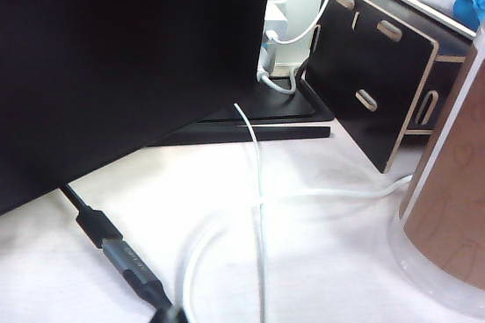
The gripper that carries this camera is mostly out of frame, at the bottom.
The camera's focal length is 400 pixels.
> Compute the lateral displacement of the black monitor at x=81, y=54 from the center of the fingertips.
Left by 6 centimetres
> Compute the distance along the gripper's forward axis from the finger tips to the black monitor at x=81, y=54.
15 centimetres
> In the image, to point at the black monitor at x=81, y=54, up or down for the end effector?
Up
